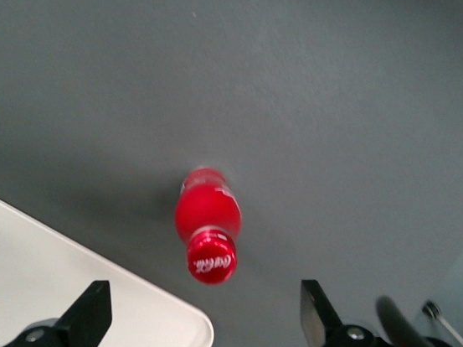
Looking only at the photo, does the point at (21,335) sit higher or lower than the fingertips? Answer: Lower.
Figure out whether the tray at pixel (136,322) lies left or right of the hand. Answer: Left.
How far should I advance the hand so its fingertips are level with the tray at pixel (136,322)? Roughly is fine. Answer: ~19 cm.
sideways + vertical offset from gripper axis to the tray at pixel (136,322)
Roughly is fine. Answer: Left 9 cm / down 14 cm.
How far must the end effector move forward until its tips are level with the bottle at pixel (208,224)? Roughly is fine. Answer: ~4 cm.
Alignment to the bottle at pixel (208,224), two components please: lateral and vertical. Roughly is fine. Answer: Right 0 cm / up 2 cm.
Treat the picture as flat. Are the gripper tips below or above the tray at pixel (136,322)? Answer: Above.
